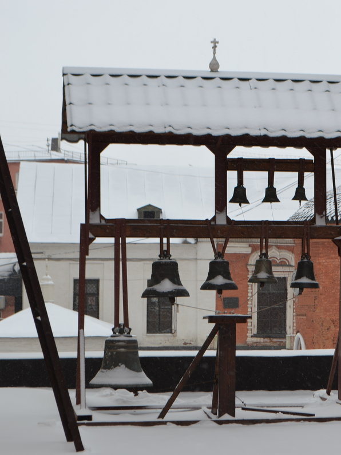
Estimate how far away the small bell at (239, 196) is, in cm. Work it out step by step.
Edges: (239, 184), (239, 206)
Actual span ≈ 27.3 cm
Apparent span = 206 - 184 = 22 px
Focal length ≈ 1820 px
Distance from the camera = focal length · actual span / apparent span = 1820 · 27.3 / 22 = 2258.5 cm
